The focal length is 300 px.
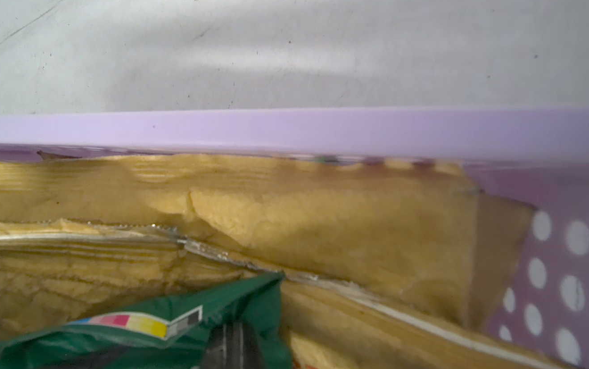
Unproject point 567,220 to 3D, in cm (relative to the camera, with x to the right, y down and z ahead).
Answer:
(7.3, 0.9, 10.1)

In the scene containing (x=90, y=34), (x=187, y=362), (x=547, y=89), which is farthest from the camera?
(x=90, y=34)

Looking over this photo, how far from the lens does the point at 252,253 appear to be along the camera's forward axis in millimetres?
99

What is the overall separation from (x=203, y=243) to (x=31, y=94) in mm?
221

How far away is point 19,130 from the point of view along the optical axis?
10.1 centimetres

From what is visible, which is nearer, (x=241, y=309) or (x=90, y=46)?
(x=241, y=309)

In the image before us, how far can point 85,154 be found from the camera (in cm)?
11.0

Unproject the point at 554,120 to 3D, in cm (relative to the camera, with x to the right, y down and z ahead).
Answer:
(5.2, -1.3, 7.5)

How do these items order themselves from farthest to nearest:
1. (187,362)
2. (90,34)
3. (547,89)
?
(90,34)
(547,89)
(187,362)

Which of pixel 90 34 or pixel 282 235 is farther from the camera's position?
pixel 90 34

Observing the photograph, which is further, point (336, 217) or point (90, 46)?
point (90, 46)

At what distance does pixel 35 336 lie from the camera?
0.079 m

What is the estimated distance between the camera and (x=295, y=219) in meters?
0.096

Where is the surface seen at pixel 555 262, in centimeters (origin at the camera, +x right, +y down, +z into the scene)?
(7.2, 2.0, 10.4)

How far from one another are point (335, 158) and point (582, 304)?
0.071 m

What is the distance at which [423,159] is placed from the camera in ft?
0.271

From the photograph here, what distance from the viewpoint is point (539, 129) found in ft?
0.247

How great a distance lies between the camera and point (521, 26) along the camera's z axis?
147 millimetres

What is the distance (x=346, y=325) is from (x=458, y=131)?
56mm

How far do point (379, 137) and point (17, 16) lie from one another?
29.5cm

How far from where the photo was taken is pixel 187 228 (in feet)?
0.328

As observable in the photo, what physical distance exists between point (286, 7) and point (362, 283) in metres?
0.135

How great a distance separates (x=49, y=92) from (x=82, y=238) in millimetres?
170
